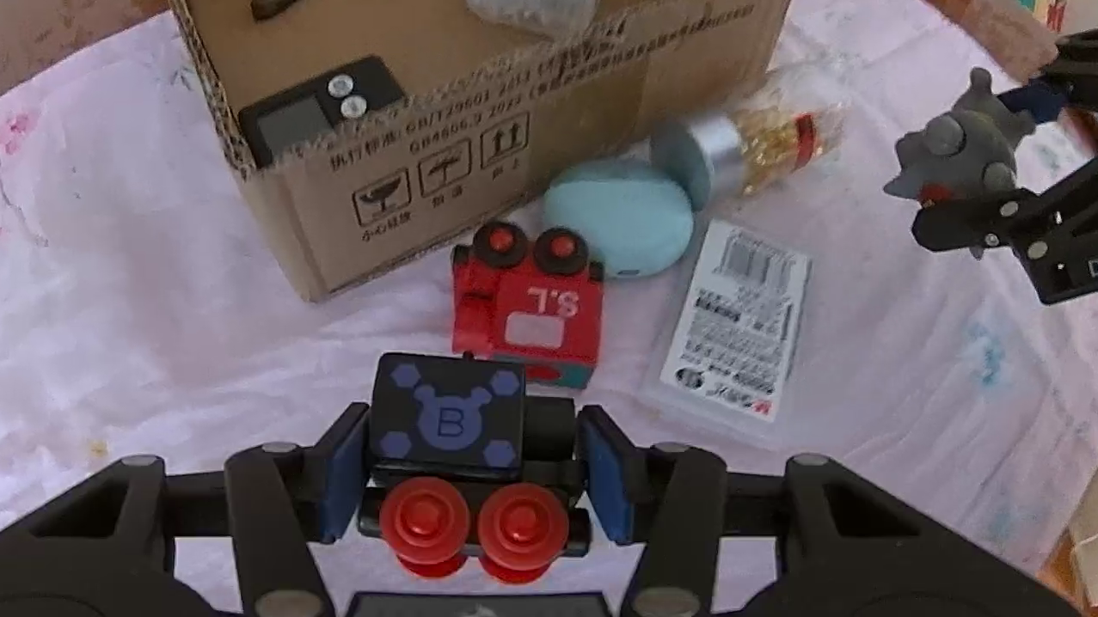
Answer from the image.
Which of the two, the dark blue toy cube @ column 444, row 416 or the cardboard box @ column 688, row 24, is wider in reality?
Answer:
The cardboard box.
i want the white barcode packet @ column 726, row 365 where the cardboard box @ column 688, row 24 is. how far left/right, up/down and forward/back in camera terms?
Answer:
Left by 0.6cm, up by 12.8cm, forward by 1.4cm.
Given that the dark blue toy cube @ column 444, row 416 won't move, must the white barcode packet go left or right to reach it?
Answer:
Left.
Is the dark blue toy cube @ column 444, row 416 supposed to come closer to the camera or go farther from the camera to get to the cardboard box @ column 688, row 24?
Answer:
Farther.
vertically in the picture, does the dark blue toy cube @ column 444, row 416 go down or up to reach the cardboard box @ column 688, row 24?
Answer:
Up.
